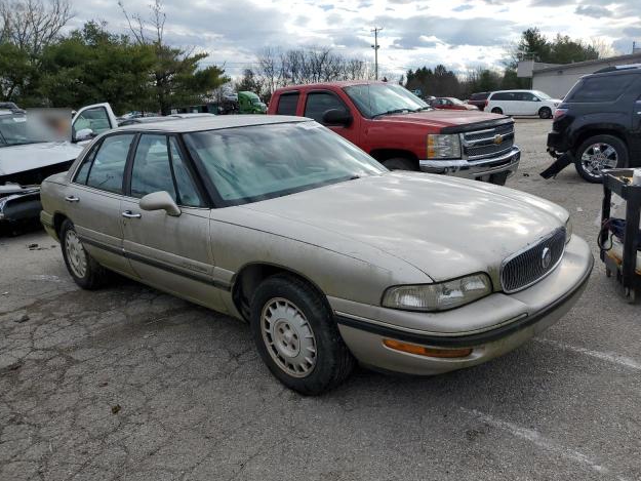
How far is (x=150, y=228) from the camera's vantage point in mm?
3872

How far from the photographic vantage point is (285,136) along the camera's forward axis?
415 centimetres

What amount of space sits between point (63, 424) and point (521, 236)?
273 cm

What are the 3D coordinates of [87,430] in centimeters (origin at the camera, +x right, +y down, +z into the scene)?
(-126, 103, 296)

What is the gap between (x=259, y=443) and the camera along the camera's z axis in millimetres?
2734

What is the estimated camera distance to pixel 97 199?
4503mm

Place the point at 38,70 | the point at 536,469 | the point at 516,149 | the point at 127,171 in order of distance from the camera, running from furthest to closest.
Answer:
the point at 38,70
the point at 516,149
the point at 127,171
the point at 536,469

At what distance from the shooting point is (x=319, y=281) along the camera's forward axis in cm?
279

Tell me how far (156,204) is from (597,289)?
11.3 feet

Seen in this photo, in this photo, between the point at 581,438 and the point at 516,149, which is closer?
the point at 581,438

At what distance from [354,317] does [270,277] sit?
0.63 m

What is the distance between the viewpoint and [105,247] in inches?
177

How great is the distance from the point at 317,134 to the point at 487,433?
2.61m

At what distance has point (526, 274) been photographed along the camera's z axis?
2924mm

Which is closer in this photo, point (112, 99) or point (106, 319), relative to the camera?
point (106, 319)

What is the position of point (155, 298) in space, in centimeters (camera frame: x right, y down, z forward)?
(-148, 52, 489)

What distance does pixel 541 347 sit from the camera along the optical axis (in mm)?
3483

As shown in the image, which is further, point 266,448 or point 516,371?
point 516,371

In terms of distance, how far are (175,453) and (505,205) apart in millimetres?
2355

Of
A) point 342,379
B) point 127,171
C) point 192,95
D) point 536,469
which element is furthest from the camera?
point 192,95

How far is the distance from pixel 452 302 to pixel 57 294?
13.4 feet

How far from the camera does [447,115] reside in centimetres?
761

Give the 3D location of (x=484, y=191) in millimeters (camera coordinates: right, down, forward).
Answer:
(1107, -332, 3691)
